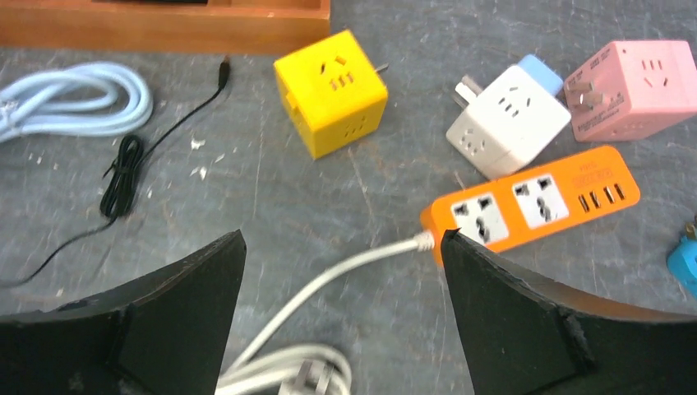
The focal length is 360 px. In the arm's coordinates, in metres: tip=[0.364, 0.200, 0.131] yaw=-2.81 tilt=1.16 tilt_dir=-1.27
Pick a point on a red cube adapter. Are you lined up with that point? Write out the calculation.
Red cube adapter: pixel (630, 90)
Where the gripper would land, going straight down: (332, 264)
Offset right in the picture ~ 0.209 m
Offset up in the picture ~ 0.117 m
Picture right, in the arm's axes = (cos(yaw), sin(yaw)) = (cos(-2.81), sin(-2.81)) = (-0.946, -0.326)
Picture up, in the arm's axes = (-sin(yaw), cos(yaw)) = (0.326, -0.946)
Move = offset right * picture right + offset up * picture up = 0.209 * (-0.946, -0.326) + 0.117 * (0.326, -0.946) = (-0.160, -0.179) m
New position = tip + move = (0.364, 0.200) + (-0.160, -0.179) = (0.204, 0.021) m
Length of the move = sqrt((-0.160)**2 + (-0.179)**2) = 0.240 m
Lined up (within 0.02 m)? 0.240 >= 0.02, so no
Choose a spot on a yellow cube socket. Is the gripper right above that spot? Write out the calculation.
Yellow cube socket: pixel (332, 90)
Where the gripper would land, going straight down: (332, 264)
Offset right in the picture ~ -0.004 m
Offset up in the picture ~ 0.108 m
Picture right, in the arm's axes = (cos(yaw), sin(yaw)) = (cos(-2.81), sin(-2.81)) = (-0.946, -0.326)
Picture up, in the arm's axes = (-sin(yaw), cos(yaw)) = (0.326, -0.946)
Move = offset right * picture right + offset up * picture up = -0.004 * (-0.946, -0.326) + 0.108 * (0.326, -0.946) = (0.039, -0.101) m
New position = tip + move = (0.364, 0.200) + (0.039, -0.101) = (0.403, 0.099) m
Length of the move = sqrt(0.039**2 + (-0.101)**2) = 0.108 m
Lined up (within 0.02 m)? 0.108 >= 0.02, so no
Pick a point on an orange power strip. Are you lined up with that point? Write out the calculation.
Orange power strip: pixel (516, 209)
Where the gripper would land, going straight down: (332, 264)
Offset right in the picture ~ 0.130 m
Offset up in the picture ~ 0.037 m
Picture right, in the arm's axes = (cos(yaw), sin(yaw)) = (cos(-2.81), sin(-2.81)) = (-0.946, -0.326)
Picture up, in the arm's axes = (-sin(yaw), cos(yaw)) = (0.326, -0.946)
Move = offset right * picture right + offset up * picture up = 0.130 * (-0.946, -0.326) + 0.037 * (0.326, -0.946) = (-0.111, -0.077) m
New position = tip + move = (0.364, 0.200) + (-0.111, -0.077) = (0.253, 0.123) m
Length of the move = sqrt((-0.111)**2 + (-0.077)**2) = 0.135 m
Lined up (within 0.02 m)? 0.135 >= 0.02, so no
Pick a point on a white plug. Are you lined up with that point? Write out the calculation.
White plug: pixel (514, 117)
Where the gripper would land, going straight down: (332, 264)
Offset right in the picture ~ 0.120 m
Offset up in the picture ~ 0.095 m
Picture right, in the arm's axes = (cos(yaw), sin(yaw)) = (cos(-2.81), sin(-2.81)) = (-0.946, -0.326)
Picture up, in the arm's axes = (-sin(yaw), cos(yaw)) = (0.326, -0.946)
Move = offset right * picture right + offset up * picture up = 0.120 * (-0.946, -0.326) + 0.095 * (0.326, -0.946) = (-0.083, -0.129) m
New position = tip + move = (0.364, 0.200) + (-0.083, -0.129) = (0.281, 0.071) m
Length of the move = sqrt((-0.083)**2 + (-0.129)**2) = 0.153 m
Lined up (within 0.02 m)? 0.153 >= 0.02, so no
